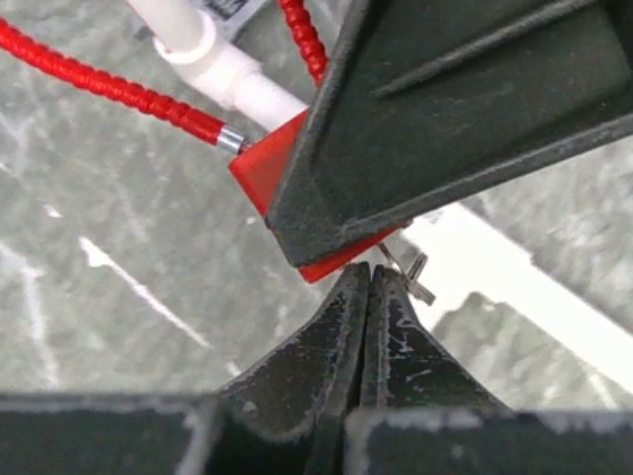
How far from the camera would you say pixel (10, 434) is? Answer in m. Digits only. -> 0.036
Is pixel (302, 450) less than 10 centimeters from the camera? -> Yep
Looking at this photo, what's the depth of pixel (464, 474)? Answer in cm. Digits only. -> 3.2
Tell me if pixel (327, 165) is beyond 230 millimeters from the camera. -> Nope
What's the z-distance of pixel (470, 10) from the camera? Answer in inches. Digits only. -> 4.6
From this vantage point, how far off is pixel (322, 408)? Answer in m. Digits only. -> 0.076
